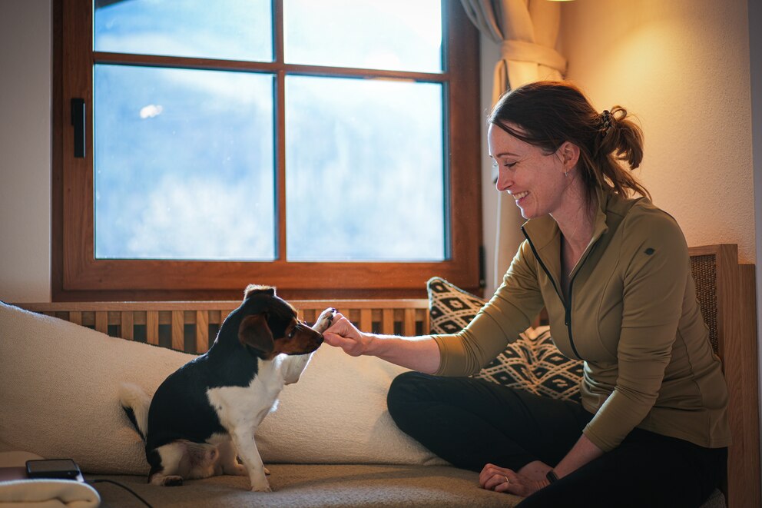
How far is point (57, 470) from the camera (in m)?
1.258
